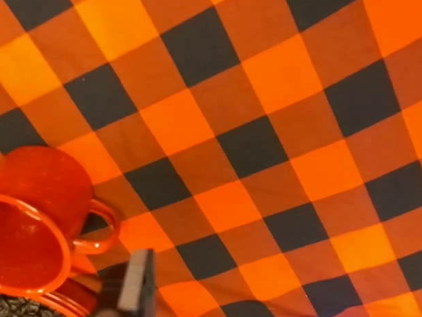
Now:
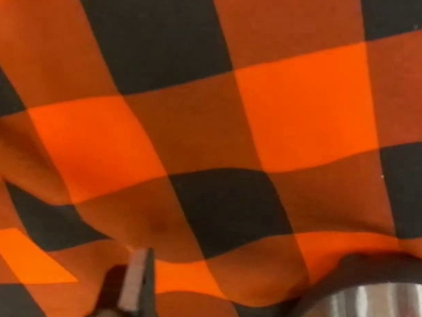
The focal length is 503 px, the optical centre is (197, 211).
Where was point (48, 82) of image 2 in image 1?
[170, 280]
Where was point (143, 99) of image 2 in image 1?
[208, 281]
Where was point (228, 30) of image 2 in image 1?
[236, 257]
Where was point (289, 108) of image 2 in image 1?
[264, 278]
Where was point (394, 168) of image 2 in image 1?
[310, 294]
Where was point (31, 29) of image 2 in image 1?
[163, 264]
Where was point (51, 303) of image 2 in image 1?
out of view
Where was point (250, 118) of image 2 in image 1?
[250, 283]
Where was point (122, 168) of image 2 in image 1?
[202, 307]
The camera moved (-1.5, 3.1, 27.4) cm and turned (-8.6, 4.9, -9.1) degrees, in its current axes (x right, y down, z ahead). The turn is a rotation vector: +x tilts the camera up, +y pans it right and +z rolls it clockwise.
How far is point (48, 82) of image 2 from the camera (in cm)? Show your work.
Match in image 1: (170, 280)
Lens distortion: small
Without the rotation = (170, 280) rotated by (8.6, -4.9, 9.1) degrees = (122, 196)
Shift in y = 196 - 82 = 114 px
Pixels from centre = 196 - 211 = -15 px
Depth = (focal length · move down - pixels from centre · move ahead) / shift = (503 · 3.1 - (-15) · 27.4) / 114 = (1559.3 - (-411)) / 114 = 1970.3 / 114 = 17.3 cm
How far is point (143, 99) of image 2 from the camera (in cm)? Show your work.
Match in image 1: (208, 281)
Lens distortion: small
Without the rotation = (208, 281) rotated by (8.6, -4.9, 9.1) degrees = (160, 203)
Shift in y = 203 - 99 = 104 px
Pixels from centre = 203 - 211 = -8 px
Depth = (focal length · move down - pixels from centre · move ahead) / shift = (503 · 3.1 - (-8) · 27.4) / 104 = (1559.3 - (-219.2)) / 104 = 1778.5 / 104 = 17.1 cm
